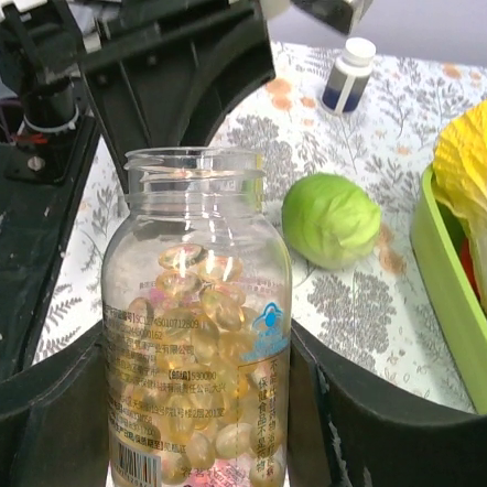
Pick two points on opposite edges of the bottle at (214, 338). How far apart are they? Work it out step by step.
Physical span ≈ 4.6 cm
Endpoints: (105, 338), (289, 338)
Span in the image = 289 - 105 = 184 px
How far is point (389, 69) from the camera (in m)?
0.68
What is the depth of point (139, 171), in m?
0.10
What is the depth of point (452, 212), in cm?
42.5
